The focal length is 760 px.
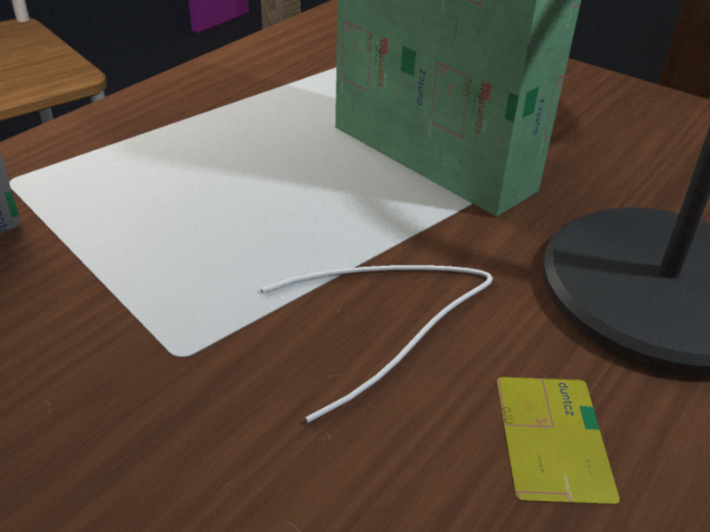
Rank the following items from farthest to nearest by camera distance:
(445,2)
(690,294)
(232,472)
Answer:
(445,2) → (690,294) → (232,472)

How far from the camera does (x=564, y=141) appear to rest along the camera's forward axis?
2.271 feet

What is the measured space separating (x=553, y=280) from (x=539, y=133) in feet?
0.416

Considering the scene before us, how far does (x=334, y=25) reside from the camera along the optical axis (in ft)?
2.913

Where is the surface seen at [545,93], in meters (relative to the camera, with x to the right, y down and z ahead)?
(0.138, -0.125, 0.552)

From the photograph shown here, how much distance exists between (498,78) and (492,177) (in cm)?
7.8

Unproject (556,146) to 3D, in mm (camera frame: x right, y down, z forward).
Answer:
(181, -107, 684)

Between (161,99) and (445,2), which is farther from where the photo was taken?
(161,99)

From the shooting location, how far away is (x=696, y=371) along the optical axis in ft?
1.513

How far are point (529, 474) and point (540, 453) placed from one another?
1.7 cm

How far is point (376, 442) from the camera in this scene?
1.381ft

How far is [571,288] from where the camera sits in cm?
50.2

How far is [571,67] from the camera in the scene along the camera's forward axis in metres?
0.818

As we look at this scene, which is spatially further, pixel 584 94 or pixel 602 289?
pixel 584 94

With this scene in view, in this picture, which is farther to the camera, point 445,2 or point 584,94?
point 584,94

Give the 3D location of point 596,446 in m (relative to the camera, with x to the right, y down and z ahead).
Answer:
(0.134, 0.100, 0.423)

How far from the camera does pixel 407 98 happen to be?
0.610 m

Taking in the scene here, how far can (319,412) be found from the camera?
1.413 feet

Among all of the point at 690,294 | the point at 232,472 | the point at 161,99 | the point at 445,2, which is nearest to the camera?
the point at 232,472

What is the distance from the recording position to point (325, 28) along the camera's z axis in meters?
0.879

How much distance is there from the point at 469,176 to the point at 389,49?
119mm

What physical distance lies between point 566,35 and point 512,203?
13.3 centimetres

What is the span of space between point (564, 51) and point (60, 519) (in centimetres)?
43.8
